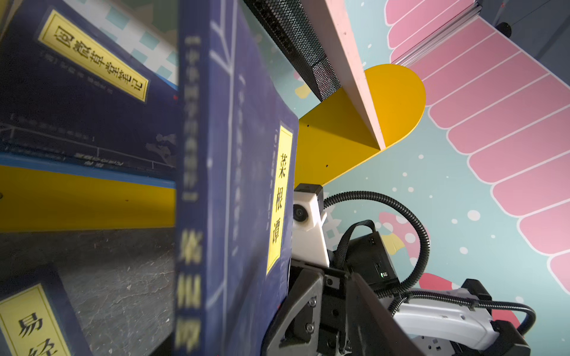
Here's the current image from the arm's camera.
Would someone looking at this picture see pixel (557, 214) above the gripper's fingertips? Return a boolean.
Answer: True
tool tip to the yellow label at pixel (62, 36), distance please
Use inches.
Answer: 11.0 in
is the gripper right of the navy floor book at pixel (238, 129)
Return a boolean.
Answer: True
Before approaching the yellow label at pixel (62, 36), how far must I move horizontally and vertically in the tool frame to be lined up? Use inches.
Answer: Left 8.1 in and up 4.3 in
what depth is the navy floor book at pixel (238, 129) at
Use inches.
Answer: 2.4 in
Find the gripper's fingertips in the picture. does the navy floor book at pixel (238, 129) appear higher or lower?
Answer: Higher
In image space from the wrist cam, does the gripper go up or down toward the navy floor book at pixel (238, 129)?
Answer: Up
